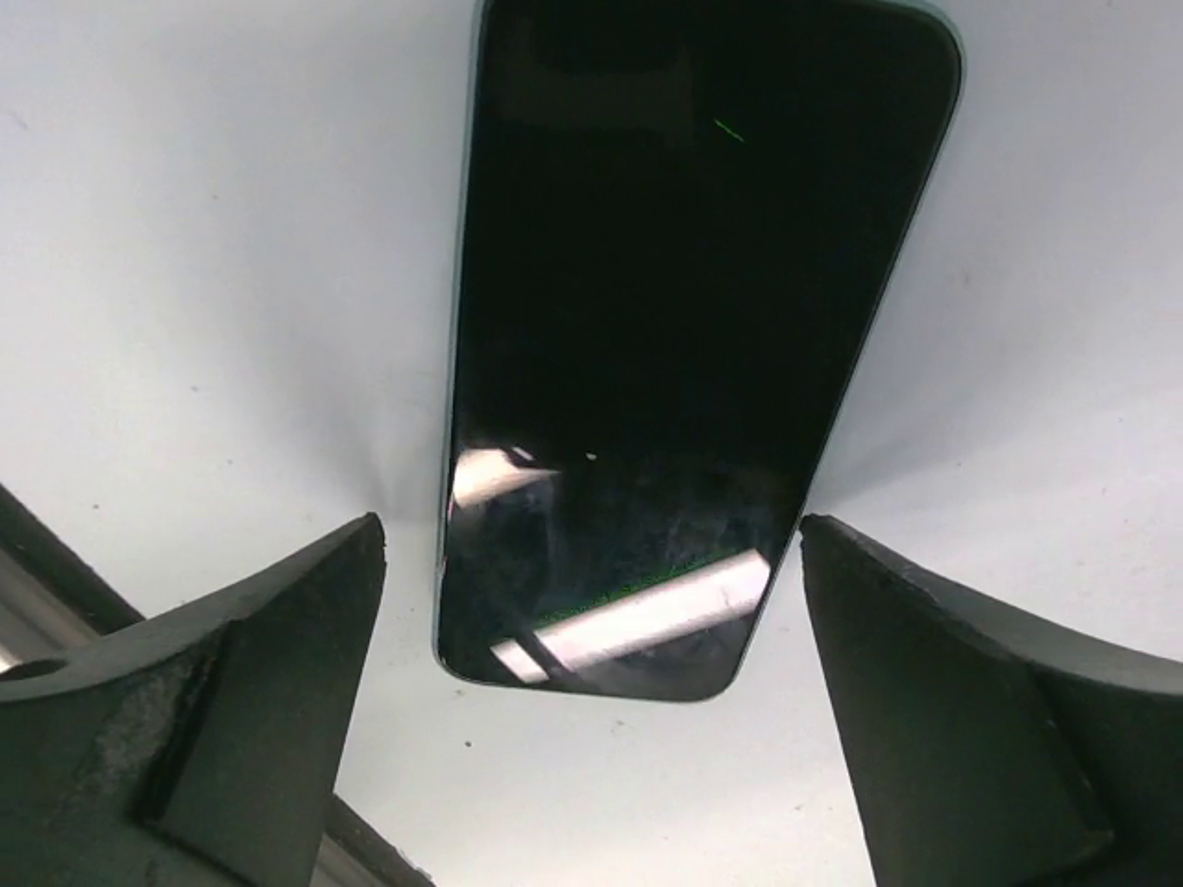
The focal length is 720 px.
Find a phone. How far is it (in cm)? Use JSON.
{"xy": [695, 174], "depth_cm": 11.4}
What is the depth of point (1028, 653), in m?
0.078
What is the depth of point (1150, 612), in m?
0.169
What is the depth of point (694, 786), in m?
0.209
